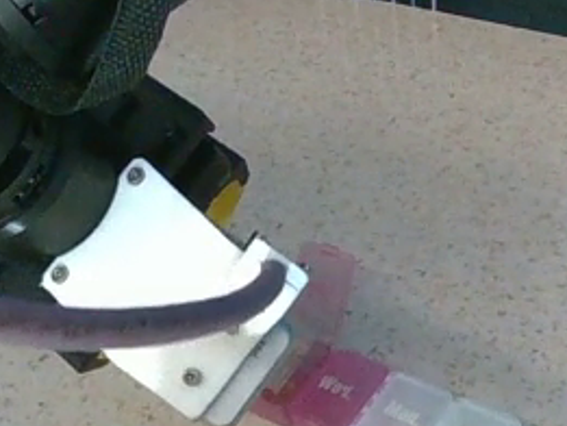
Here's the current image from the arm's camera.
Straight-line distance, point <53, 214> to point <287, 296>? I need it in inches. Roughly 3.0 in.
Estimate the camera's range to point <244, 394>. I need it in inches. Roughly 10.5 in.
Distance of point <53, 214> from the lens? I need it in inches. Roughly 10.2 in.
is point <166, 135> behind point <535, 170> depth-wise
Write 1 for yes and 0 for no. 0
